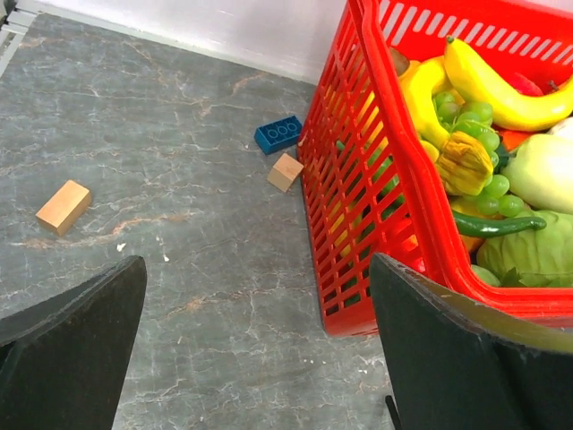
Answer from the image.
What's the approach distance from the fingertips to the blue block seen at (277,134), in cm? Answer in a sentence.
Ignoring sideways offset, the blue block seen at (277,134) is ahead of the fingertips along the approach axis by 32.3 centimetres.
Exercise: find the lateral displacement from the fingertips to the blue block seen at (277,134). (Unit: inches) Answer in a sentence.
The side offset from the fingertips to the blue block seen at (277,134) works out to 1.0 inches to the right.
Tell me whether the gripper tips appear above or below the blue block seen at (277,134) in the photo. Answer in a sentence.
The gripper tips appear below the blue block seen at (277,134) in the photo.
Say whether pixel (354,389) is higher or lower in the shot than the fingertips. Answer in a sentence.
Pixel (354,389) is lower in the shot.
